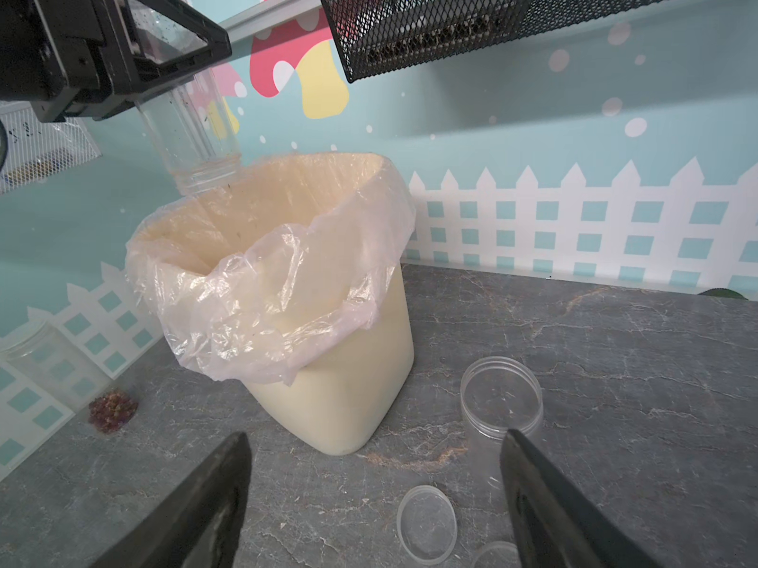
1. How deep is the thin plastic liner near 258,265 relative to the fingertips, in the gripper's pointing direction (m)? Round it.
0.11 m.
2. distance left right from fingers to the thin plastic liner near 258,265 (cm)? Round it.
7 cm to the left.
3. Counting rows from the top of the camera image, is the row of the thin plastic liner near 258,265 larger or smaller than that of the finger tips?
Smaller.
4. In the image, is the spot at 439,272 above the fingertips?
Yes.
